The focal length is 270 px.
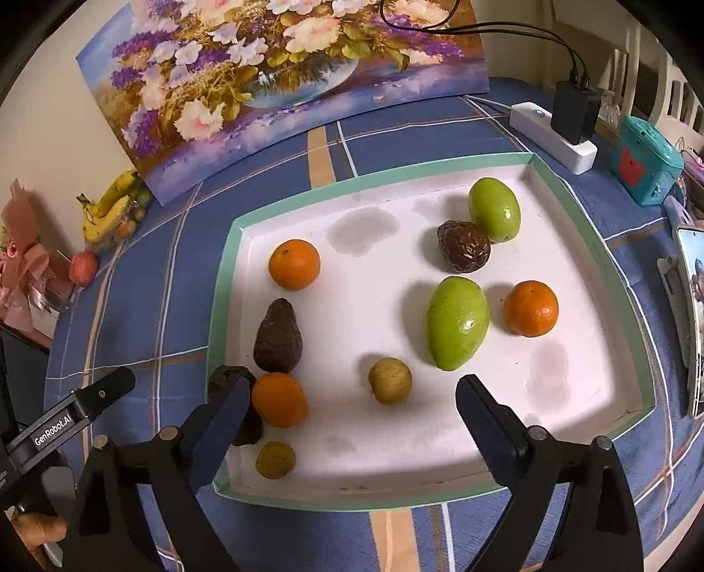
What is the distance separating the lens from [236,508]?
5.65 inches

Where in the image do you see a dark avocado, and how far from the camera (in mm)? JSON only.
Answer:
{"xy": [278, 337], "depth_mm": 164}

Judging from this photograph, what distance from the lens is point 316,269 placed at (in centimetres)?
19.2

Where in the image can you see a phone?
[695, 317]

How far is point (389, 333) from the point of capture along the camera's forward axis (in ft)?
0.567

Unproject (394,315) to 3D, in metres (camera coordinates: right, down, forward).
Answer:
(0.029, 0.009, 0.177)

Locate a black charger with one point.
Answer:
(568, 119)

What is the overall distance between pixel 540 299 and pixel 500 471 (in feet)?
0.335

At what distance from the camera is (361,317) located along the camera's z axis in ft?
0.601

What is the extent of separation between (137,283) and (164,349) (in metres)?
0.146

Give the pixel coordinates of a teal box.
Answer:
(647, 165)

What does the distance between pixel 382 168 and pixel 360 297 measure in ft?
0.456

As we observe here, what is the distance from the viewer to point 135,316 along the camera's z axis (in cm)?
26.5

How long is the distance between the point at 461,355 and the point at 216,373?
150 millimetres

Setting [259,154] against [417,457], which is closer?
[417,457]

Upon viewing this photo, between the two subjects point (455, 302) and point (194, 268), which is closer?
point (455, 302)

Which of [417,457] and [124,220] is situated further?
[124,220]

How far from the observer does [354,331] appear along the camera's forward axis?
18.0 cm

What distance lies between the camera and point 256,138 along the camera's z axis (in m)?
0.325

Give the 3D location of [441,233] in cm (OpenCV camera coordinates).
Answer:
(6.2, -4.6, 17.1)

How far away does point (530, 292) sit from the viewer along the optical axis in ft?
0.426
